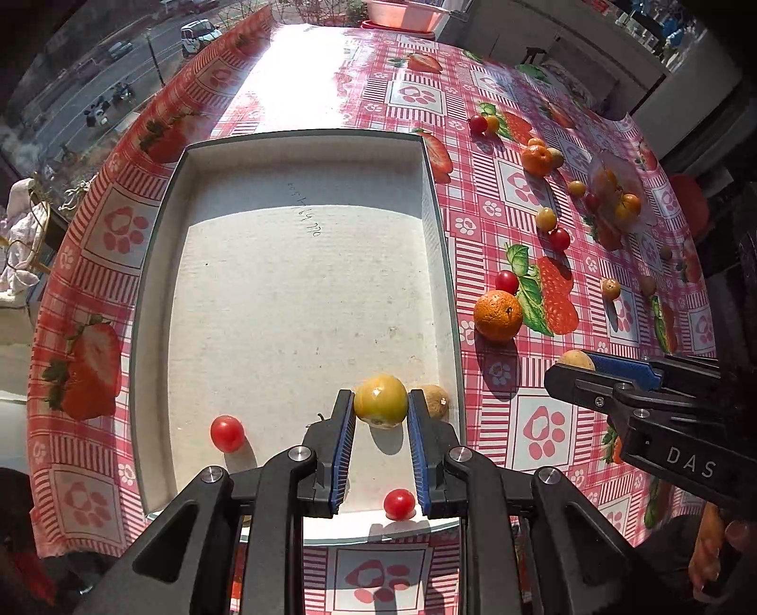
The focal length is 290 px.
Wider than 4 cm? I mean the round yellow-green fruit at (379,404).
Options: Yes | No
No
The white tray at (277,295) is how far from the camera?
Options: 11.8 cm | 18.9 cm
18.9 cm
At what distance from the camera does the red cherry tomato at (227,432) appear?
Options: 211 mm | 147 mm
147 mm
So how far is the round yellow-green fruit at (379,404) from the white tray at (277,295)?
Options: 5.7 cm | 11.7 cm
11.7 cm
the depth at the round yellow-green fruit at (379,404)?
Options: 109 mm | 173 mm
109 mm
